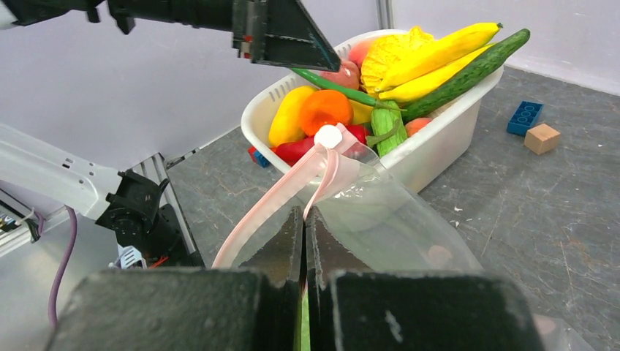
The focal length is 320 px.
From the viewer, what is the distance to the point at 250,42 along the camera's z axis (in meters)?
0.280

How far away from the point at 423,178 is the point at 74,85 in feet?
2.227

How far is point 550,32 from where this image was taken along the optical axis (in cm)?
57.6

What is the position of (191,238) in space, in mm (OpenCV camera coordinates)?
(-204, 108, 552)

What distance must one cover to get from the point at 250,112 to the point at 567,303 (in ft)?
1.551

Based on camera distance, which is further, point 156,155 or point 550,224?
point 156,155

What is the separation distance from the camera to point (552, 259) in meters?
0.371

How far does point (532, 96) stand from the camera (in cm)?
56.6

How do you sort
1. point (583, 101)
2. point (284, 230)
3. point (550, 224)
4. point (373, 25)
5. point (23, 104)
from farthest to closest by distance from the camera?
1. point (373, 25)
2. point (23, 104)
3. point (583, 101)
4. point (550, 224)
5. point (284, 230)

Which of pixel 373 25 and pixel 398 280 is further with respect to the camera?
pixel 373 25

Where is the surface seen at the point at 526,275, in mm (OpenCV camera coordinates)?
(256, 116, 367)

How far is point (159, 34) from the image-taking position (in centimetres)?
65.3

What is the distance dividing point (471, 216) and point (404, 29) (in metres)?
0.645

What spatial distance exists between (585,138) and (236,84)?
2.297 ft

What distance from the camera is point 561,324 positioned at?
32.4 centimetres

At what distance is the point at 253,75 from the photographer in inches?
31.55

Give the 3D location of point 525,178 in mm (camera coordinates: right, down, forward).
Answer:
(315, 3, 455)

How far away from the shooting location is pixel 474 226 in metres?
0.426

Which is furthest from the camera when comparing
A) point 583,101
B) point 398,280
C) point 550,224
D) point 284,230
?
point 583,101

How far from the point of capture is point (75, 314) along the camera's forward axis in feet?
0.102

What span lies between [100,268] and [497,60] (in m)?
0.690

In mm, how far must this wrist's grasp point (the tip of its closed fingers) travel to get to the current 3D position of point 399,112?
341

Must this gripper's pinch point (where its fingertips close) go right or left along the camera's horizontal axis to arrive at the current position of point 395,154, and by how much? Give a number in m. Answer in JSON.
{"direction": "right", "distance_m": 0.097}

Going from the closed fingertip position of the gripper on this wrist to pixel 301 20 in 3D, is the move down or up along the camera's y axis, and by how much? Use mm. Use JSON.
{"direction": "up", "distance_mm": 152}

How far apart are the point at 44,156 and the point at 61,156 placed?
0.019 metres

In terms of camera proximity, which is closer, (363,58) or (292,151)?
(292,151)

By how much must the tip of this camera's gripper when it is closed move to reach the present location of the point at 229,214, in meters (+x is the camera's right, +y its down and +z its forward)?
(-0.141, 0.052, 0.420)
